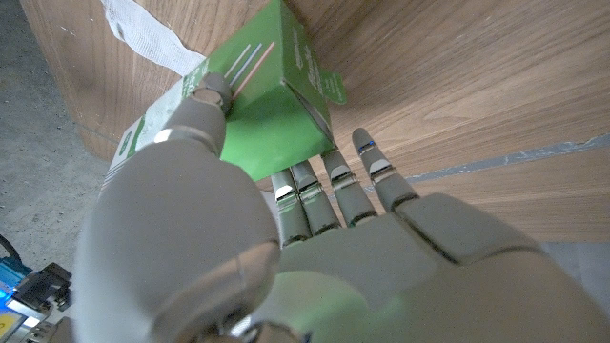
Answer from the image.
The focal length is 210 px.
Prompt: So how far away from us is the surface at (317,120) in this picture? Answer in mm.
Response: 114 millimeters

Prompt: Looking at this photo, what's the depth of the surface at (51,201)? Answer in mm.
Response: 565 millimeters

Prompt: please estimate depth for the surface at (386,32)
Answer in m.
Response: 0.160 meters

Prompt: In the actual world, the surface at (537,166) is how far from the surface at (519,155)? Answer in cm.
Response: 2.7 centimeters

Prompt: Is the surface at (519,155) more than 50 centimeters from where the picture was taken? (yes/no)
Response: no

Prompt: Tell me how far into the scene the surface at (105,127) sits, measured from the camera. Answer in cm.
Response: 44.3 centimeters

